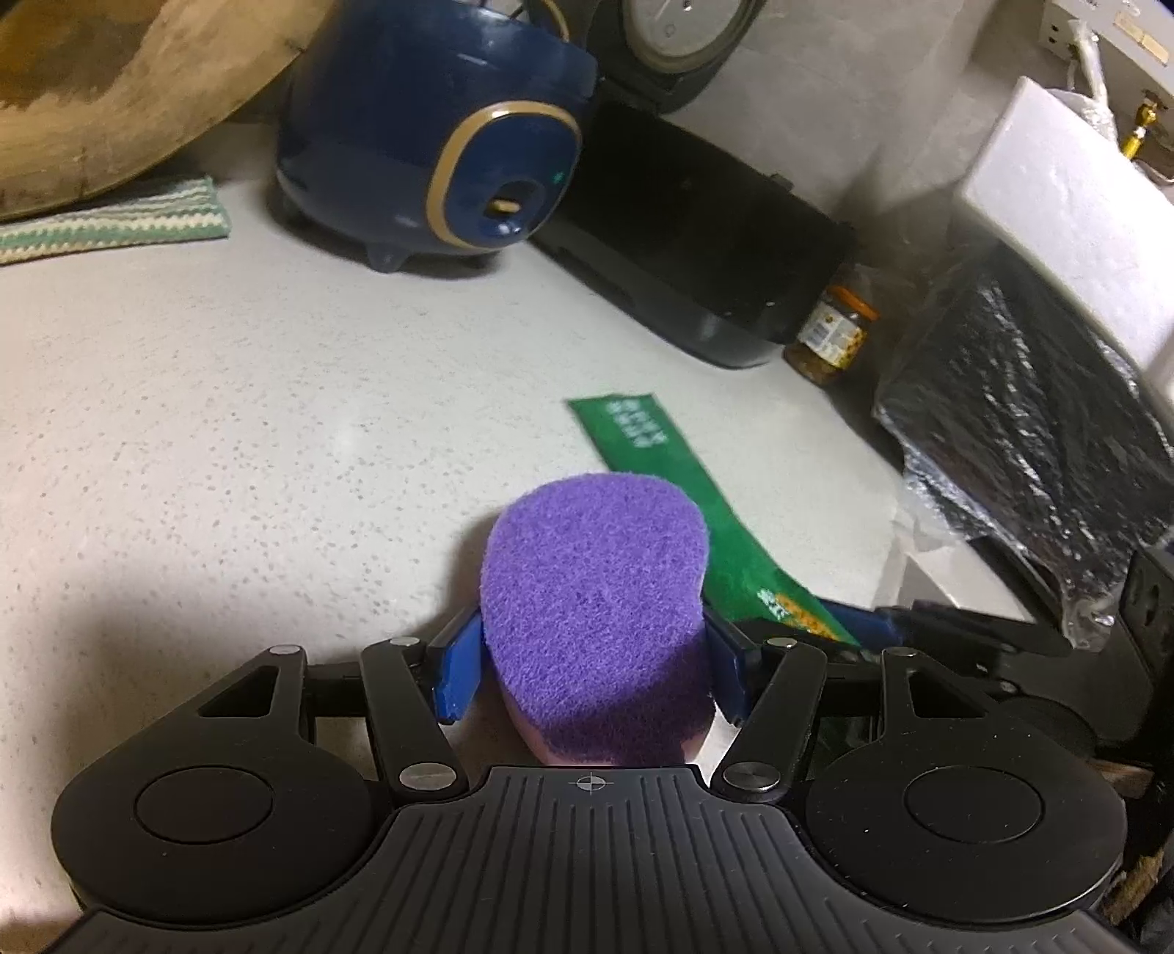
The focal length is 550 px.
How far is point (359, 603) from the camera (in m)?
0.158
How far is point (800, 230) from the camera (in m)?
0.372
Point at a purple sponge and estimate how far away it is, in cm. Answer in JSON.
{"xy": [593, 571], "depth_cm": 14.5}
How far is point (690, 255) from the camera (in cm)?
40.2
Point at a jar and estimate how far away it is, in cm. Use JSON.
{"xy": [833, 332], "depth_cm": 55.1}
